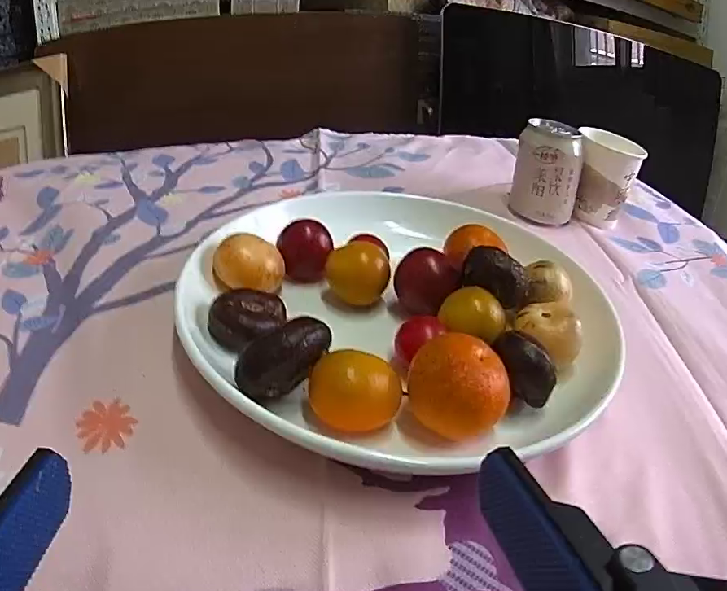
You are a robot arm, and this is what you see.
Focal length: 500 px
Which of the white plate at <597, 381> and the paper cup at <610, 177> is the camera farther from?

paper cup

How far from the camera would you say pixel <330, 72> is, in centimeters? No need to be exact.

107

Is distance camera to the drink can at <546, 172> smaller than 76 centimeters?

yes

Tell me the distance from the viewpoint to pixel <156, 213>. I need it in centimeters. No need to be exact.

40

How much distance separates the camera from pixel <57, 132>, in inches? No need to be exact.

36

